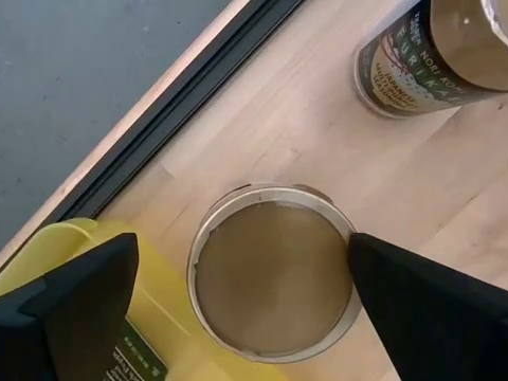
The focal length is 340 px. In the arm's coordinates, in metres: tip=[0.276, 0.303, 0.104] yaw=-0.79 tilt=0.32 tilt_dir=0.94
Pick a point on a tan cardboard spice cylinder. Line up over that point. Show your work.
Tan cardboard spice cylinder: at (275, 297)
Spot straight below the gripper: (242, 253)
Error right in the picture ≈ 0.011 m
Error up in the picture ≈ -0.016 m
Picture right, in the arm's axes = (cos(yaw), sin(yaw)) = (cos(-0.79), sin(-0.79)) = (0.704, -0.710)
Picture up, in the arm's axes = (-sin(yaw), cos(yaw)) = (0.710, 0.704)
Move = error right × picture right + error up × picture up = 0.011 × (0.704, -0.710) + (-0.016) × (0.710, 0.704) = (-0.004, -0.019) m
New position = tip + move = (0.276, 0.303) + (-0.004, -0.019) = (0.272, 0.284) m
Distance to move = √((-0.004)² + (-0.019)²) = 0.019 m
Lined up to begin with (within 0.02 m)? 0.019 < 0.02, so yes
